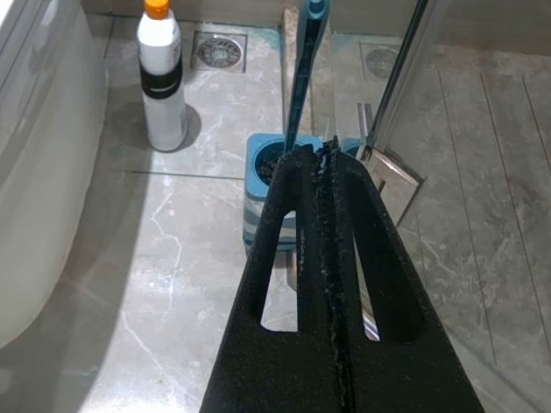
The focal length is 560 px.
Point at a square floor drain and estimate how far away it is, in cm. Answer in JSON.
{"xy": [220, 46], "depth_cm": 102.5}
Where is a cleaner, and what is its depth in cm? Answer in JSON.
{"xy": [158, 31], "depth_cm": 71.7}
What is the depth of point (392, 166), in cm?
50.3
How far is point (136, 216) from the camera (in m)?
0.828
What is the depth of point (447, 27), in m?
0.379
